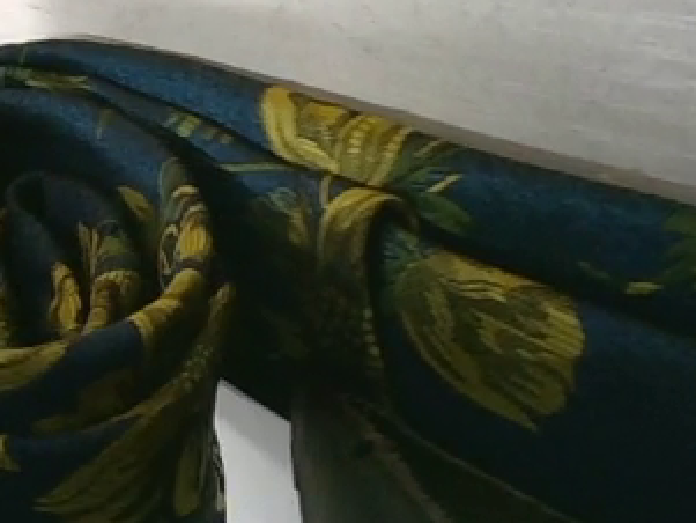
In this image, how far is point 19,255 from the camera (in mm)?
137

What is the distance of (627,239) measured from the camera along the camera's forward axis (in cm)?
10.2

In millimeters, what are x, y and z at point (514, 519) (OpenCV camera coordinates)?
(14, 22, 91)

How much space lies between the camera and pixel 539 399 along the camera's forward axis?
0.360ft

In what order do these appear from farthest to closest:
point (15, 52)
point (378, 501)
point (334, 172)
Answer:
1. point (15, 52)
2. point (334, 172)
3. point (378, 501)

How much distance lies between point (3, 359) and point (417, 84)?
0.06 metres

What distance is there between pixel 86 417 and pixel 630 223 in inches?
2.35

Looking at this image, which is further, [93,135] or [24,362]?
[93,135]

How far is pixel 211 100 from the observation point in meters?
0.13

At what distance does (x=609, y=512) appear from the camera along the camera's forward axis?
10.9cm

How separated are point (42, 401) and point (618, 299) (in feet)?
0.20

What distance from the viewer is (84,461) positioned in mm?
109

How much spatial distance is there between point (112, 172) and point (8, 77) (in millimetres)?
24

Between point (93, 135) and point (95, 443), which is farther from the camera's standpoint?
point (93, 135)

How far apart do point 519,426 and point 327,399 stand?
26 mm

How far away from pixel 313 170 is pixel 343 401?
1.12 inches

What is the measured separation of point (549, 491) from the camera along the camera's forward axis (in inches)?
4.43

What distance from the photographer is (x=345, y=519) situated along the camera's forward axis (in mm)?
114

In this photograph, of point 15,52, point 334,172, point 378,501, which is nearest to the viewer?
point 378,501

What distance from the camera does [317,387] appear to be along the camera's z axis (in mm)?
132

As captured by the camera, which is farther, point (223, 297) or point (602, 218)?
point (223, 297)

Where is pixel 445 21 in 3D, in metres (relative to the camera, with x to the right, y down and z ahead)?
(0.010, -0.026, 0.115)

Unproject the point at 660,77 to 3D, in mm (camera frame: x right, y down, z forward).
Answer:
(28, -17, 101)
